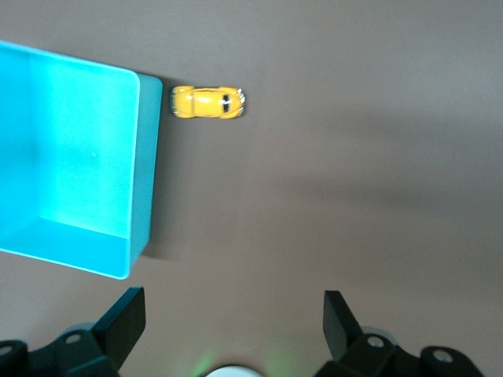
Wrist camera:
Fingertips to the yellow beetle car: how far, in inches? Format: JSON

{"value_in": 14.4}

